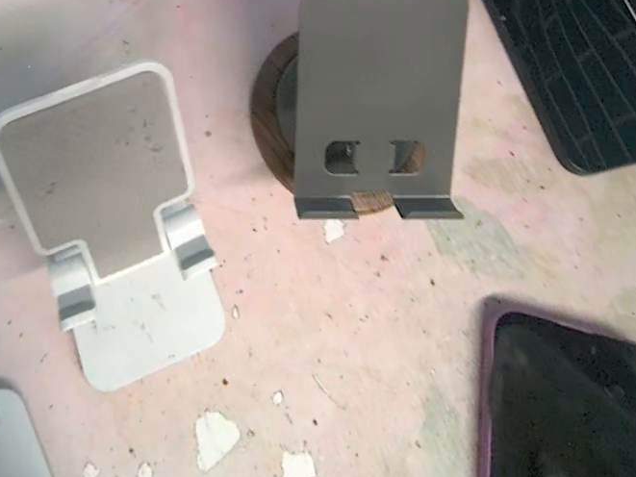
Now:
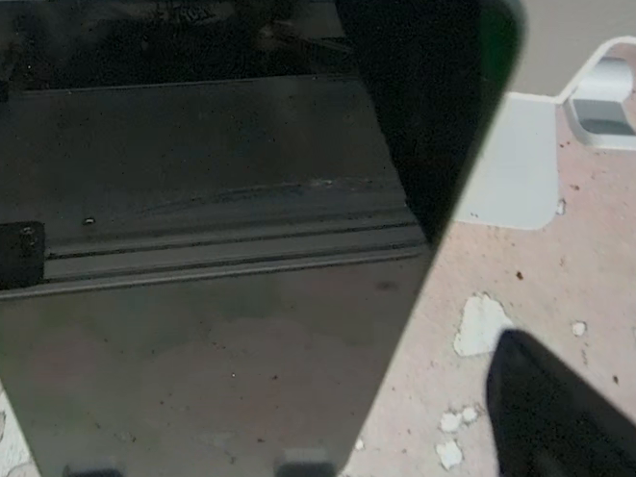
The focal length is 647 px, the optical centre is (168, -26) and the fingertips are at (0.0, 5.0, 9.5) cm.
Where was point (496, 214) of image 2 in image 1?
[188, 347]
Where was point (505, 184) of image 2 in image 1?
[183, 322]
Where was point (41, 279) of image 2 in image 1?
out of view
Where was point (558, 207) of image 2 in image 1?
[232, 314]
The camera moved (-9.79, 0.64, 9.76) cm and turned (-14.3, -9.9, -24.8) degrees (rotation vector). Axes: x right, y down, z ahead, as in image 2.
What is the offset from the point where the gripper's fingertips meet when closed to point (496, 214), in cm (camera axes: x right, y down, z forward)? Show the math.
Match in image 1: (188, 347)
Lens distortion: small
Without the rotation = (188, 347) rotated by (14.3, 9.9, 24.8) degrees = (179, 159)
Shift in x = 179 - 496 = -317 px
Pixels from centre = 179 - 168 = 11 px
Depth = (focal length * move right - pixels from centre * move ahead) / shift = (647 * (-9.79) - 11 * 9.76) / (-317) = (-6334.13 - 107.36) / (-317) = -6441.49 / (-317) = 20.3 cm
Right of the camera ≈ 10.3 cm
Down from the camera ≈ 7.0 cm
From the fingertips = (right, down, depth) - fingertips = (10.3, 7.0, 20.3) - (0.0, 5.0, 9.5) = (10.3, 2.0, 10.8) cm
Between the fingers? no
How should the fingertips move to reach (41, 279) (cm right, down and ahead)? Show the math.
Match in image 1: out of view, so can't triangulate
Depth by eye ≈ 9.1 cm
Right of the camera ≈ -1.8 cm
Down from the camera ≈ 4.0 cm
From the fingertips = (right, down, depth) - fingertips = (-1.8, 4.0, 9.1) - (0.0, 5.0, 9.5) = (-1.8, -1.0, -0.4) cm
Between the fingers? maybe
